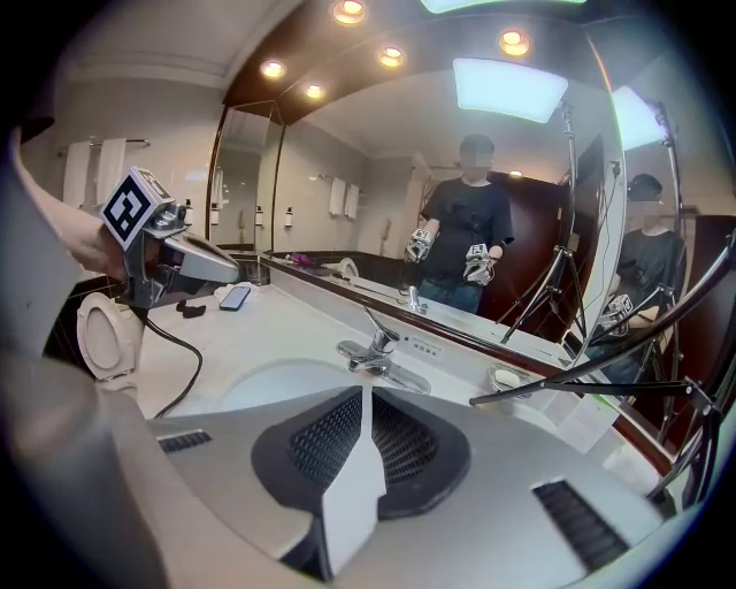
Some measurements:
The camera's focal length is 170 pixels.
- Which is nearer in depth, the point at (499, 159) or the point at (352, 292)?
- The point at (352, 292)
- How far does the camera sit from the point at (294, 182)? Use cm.
- 127.1cm
- Calculate the distance from the point at (406, 180) to the point at (294, 182). Use cm.
- 117.8cm
- From the camera, how far is the point at (311, 368)? Use cm.
- 38.6cm
- Give me the direct distance from the point at (328, 161) to the point at (352, 292). Use cm.
- 163.0cm
- the depth at the point at (406, 180)? Use cm.
- 169.5cm
- The point at (328, 161) — depth? Use cm.
- 143.0cm
